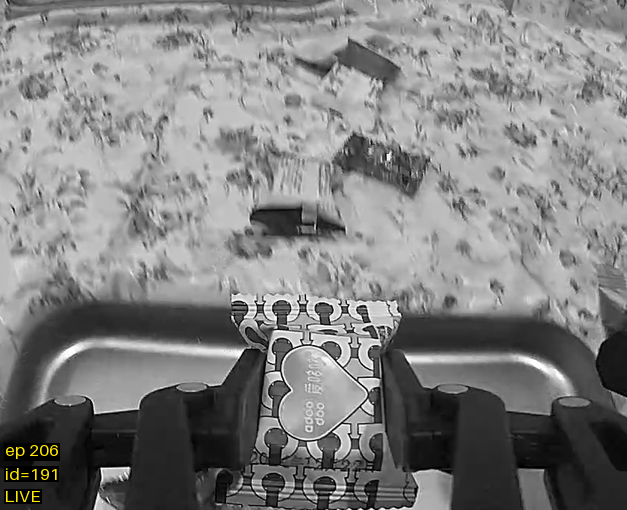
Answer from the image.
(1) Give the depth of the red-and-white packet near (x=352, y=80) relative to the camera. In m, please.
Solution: About 0.396 metres.
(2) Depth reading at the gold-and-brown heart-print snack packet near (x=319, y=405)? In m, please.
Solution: About 0.136 metres.
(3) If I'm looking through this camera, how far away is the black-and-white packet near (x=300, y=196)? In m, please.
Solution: About 0.306 metres.
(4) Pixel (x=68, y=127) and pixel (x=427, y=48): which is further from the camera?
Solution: Pixel (x=427, y=48).
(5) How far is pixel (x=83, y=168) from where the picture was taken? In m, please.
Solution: About 0.335 metres.
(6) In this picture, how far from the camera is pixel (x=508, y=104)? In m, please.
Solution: About 0.432 metres.
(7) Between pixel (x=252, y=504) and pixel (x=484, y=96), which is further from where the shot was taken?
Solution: Pixel (x=484, y=96).
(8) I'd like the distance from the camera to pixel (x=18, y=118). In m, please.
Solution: About 0.356 metres.
